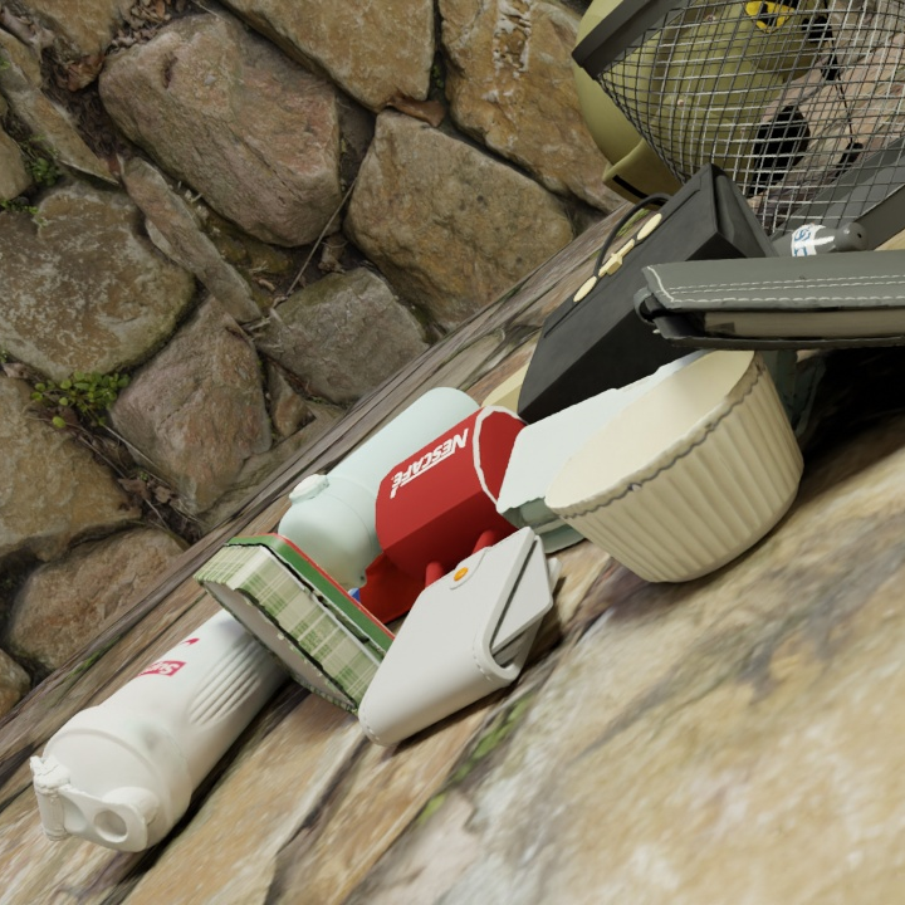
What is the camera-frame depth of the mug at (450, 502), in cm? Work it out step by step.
Edges: (376, 528), (525, 426)
Real size across the line of sight ≈ 11.6 cm
Size in the image = √((525 − 376)² + (528 − 426)²) = 181 px
Focal length ≈ 1150 px
Depth = focal length × real size ÷ size in the image = 1150 × 11.6 ÷ 181 = 73.7 cm
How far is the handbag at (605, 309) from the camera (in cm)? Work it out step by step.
Edges: (743, 196), (527, 423)
Real size across the line of sight ≈ 21.3 cm
Size in the image = √((743 − 527)² + (423 − 196)²) = 313 px
Depth = focal length × real size ÷ size in the image = 1150 × 21.3 ÷ 313 = 78.3 cm
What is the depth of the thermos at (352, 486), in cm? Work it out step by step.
Edges: (447, 387), (325, 572)
Real size across the line of sight ≈ 15.9 cm
Size in the image = √((447 − 325)² + (572 − 387)²) = 222 px
Depth = focal length × real size ÷ size in the image = 1150 × 15.9 ÷ 222 = 82.4 cm
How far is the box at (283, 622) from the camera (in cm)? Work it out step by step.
Edges: (223, 545), (371, 682)
Real size across the line of sight ≈ 12.9 cm
Size in the image = √((371 − 223)² + (682 − 545)²) = 202 px
Depth = focal length × real size ÷ size in the image = 1150 × 12.9 ÷ 202 = 73.4 cm
